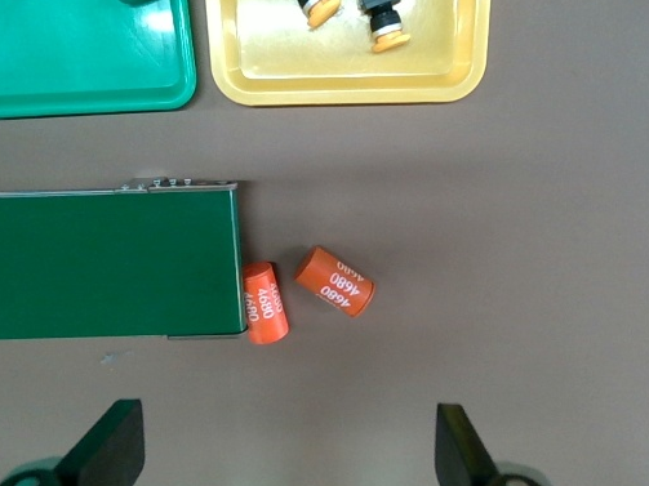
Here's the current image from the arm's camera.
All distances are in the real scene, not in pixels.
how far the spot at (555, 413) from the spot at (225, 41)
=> 59.0 cm
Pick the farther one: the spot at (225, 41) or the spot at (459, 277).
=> The spot at (459, 277)
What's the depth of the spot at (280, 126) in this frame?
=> 52.0 cm
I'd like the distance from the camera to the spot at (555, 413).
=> 63.7 cm
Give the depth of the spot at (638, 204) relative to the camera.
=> 55.0 cm
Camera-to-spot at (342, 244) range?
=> 56.2 cm
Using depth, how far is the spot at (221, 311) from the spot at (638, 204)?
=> 47.0 cm
